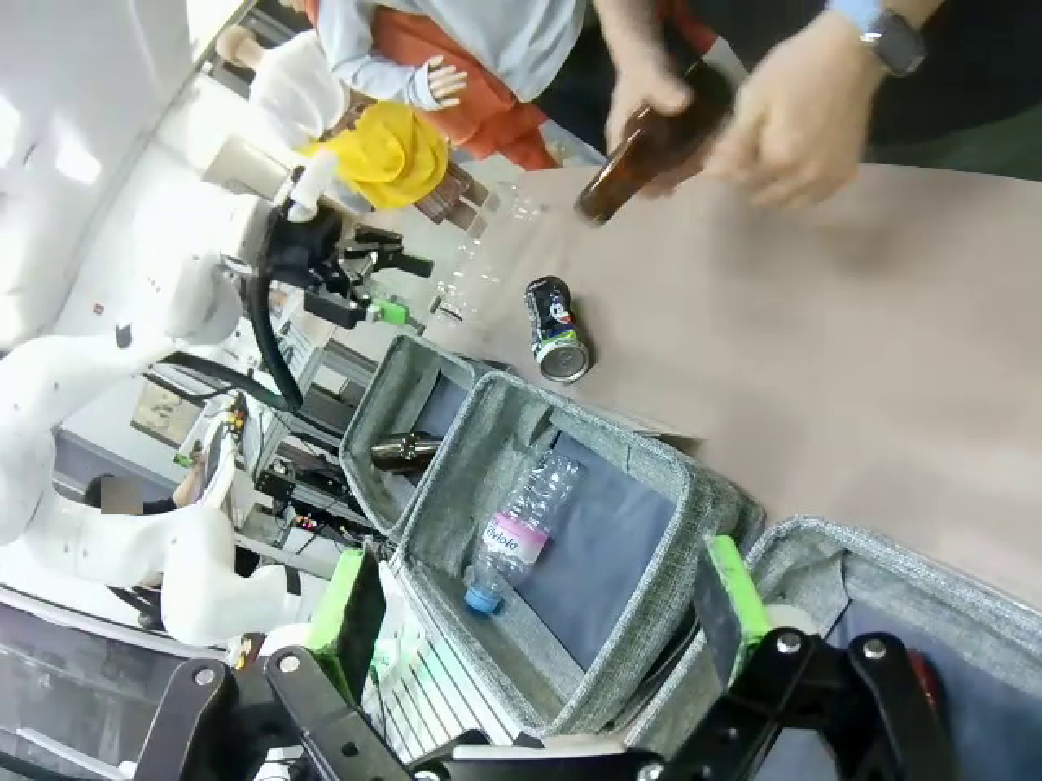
What does the black can at pixel (557, 331) measure across?
5.3 cm
depth from camera for the black can at pixel (557, 331)
63.2 cm
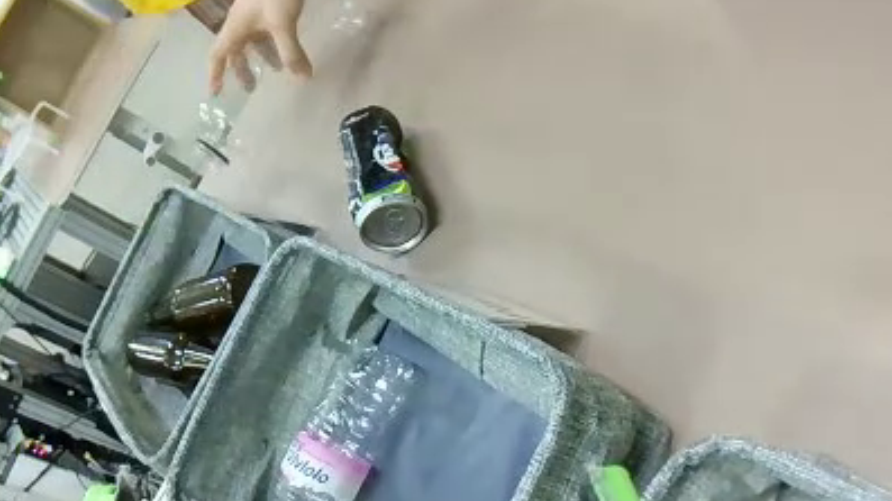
depth from camera for the black can at pixel (385, 180)
63.4 cm
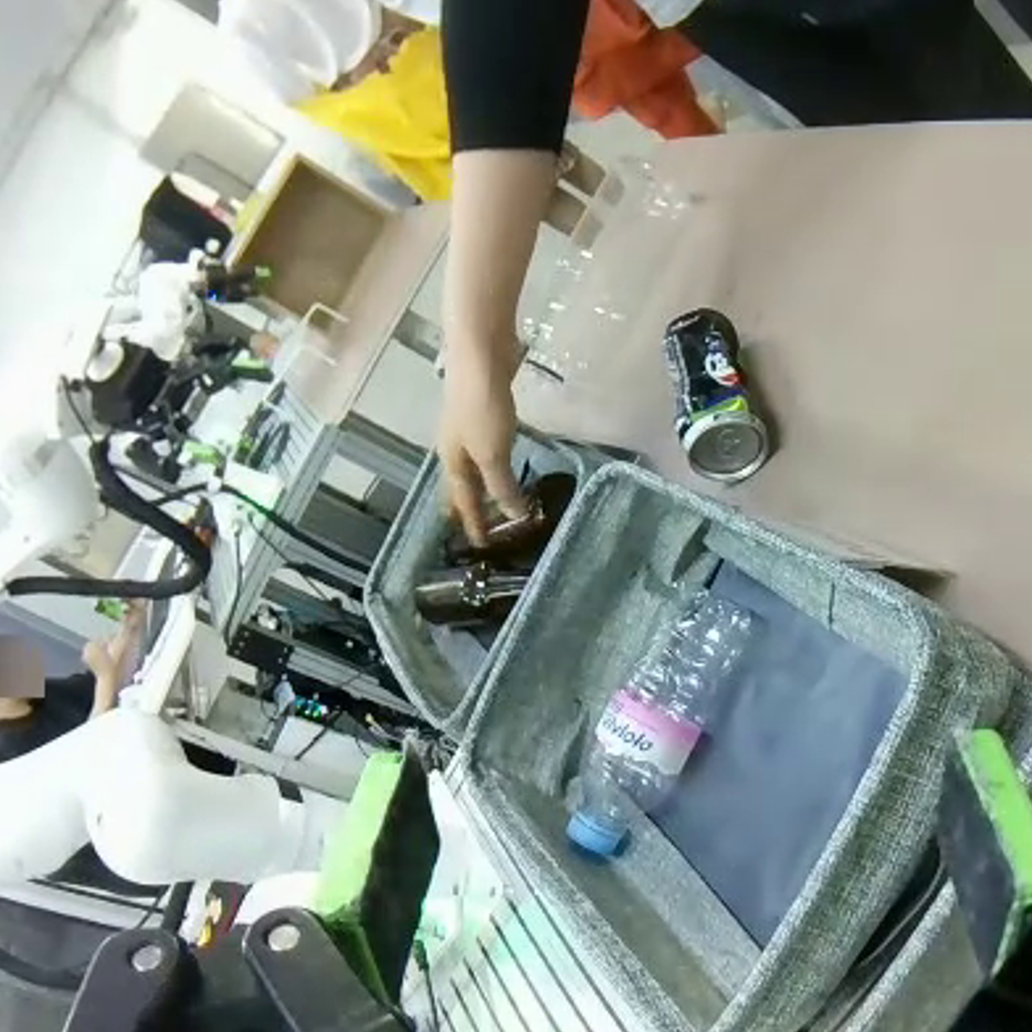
depth from camera for the black can at pixel (720, 390)
63.7 cm
